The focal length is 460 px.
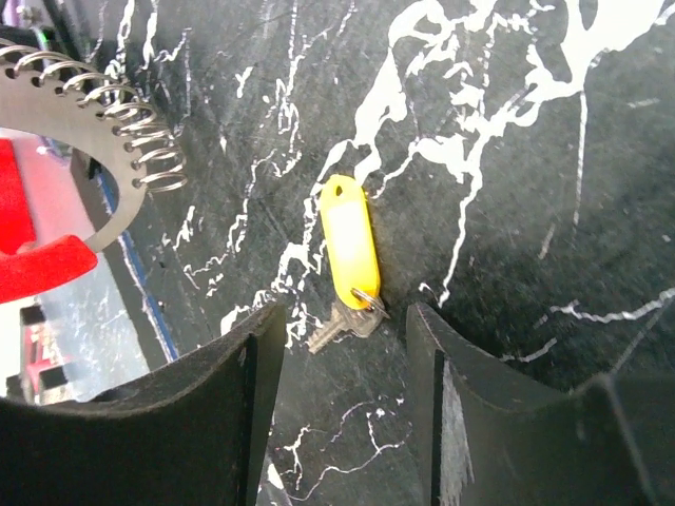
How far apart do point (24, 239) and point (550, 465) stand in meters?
0.738

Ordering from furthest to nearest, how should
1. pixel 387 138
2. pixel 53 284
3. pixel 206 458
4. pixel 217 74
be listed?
pixel 217 74 → pixel 53 284 → pixel 387 138 → pixel 206 458

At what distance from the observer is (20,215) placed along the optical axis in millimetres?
639

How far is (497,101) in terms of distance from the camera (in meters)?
0.119

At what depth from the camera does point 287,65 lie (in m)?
0.182

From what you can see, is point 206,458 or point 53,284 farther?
point 53,284

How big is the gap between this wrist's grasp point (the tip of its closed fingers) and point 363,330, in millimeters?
27

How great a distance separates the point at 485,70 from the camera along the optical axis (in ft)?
0.393

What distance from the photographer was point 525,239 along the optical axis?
0.119 m

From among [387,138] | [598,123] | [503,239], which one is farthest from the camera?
[387,138]

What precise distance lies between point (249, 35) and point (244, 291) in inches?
4.72

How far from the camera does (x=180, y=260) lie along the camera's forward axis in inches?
11.53

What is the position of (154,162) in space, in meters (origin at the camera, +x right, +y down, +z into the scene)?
(-0.086, -0.043, 0.222)

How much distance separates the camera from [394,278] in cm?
15.8

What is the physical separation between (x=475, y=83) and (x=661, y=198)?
5.5cm

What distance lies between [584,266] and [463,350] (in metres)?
0.041

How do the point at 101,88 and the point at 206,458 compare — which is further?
the point at 101,88

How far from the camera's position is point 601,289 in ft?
0.349

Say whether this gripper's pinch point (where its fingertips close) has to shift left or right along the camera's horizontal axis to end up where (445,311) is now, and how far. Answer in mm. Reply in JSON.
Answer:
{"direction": "right", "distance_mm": 32}

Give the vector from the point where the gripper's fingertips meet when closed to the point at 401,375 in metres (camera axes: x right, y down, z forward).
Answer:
(0.021, 0.025, 0.014)

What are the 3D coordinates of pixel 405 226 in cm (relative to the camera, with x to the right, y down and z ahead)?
(2.3, -0.9, 15.0)

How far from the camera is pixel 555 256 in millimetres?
114

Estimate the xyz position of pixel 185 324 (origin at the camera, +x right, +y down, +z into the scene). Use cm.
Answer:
(-9.9, 4.7, 30.6)

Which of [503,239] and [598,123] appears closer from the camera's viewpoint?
[598,123]

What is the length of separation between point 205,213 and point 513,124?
0.182 metres

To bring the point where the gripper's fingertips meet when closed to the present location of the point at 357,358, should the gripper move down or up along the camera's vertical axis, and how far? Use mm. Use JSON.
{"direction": "down", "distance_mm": 23}

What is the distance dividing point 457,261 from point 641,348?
0.053 m
